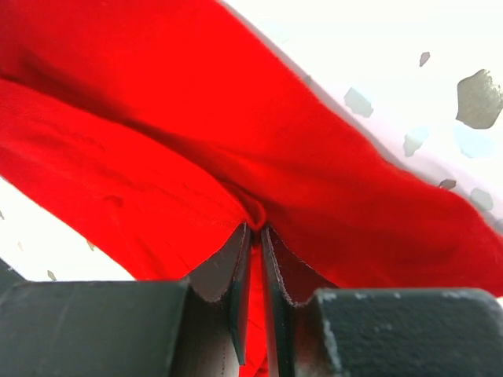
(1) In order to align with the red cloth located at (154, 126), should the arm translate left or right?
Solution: left
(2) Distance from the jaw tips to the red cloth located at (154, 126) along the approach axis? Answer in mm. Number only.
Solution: 44
